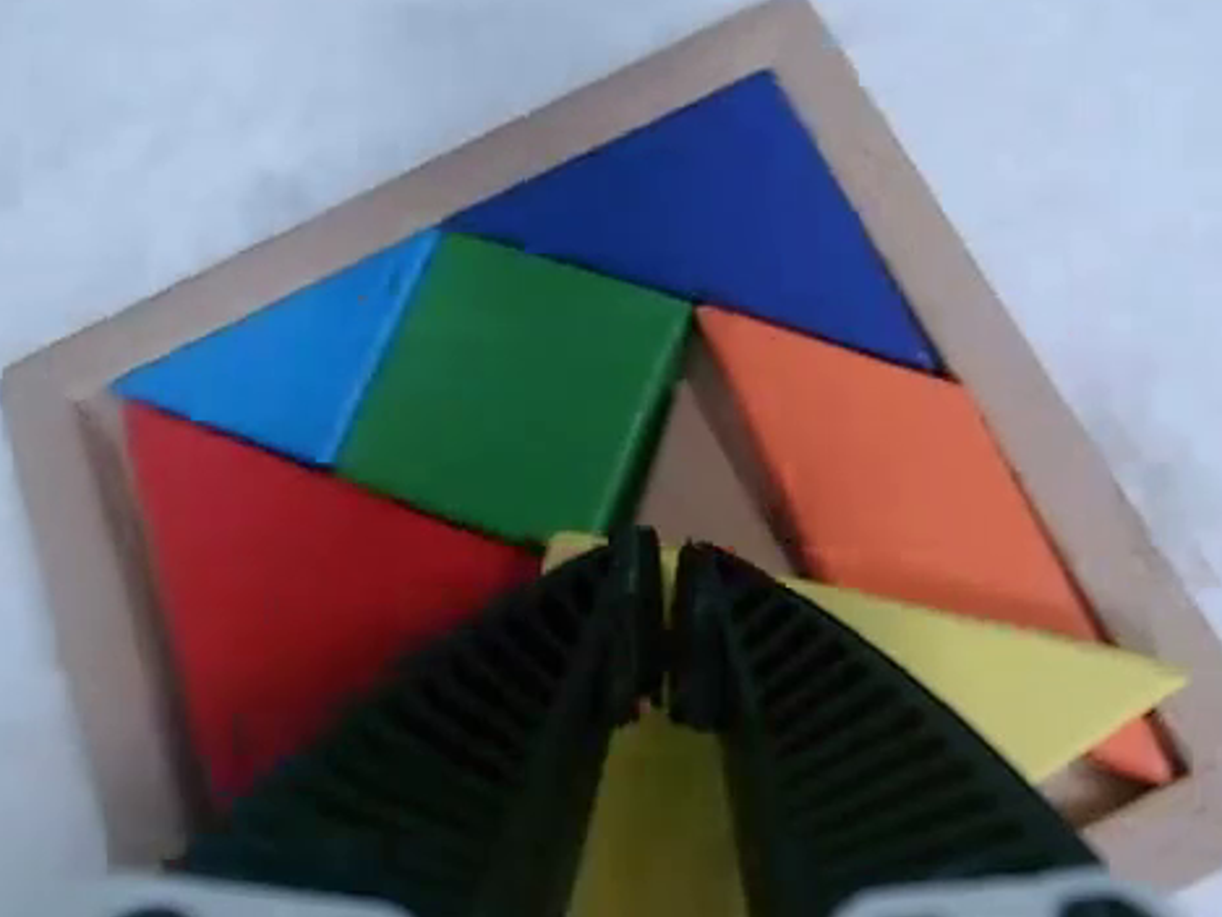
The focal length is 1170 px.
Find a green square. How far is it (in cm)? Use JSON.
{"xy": [515, 398], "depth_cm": 15.2}
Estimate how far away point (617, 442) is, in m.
0.148
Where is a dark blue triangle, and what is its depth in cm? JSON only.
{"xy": [711, 207], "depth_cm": 15.9}
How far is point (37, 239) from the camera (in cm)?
17.0
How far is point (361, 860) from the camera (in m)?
0.083
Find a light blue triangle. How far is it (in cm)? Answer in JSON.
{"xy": [278, 380], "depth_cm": 15.9}
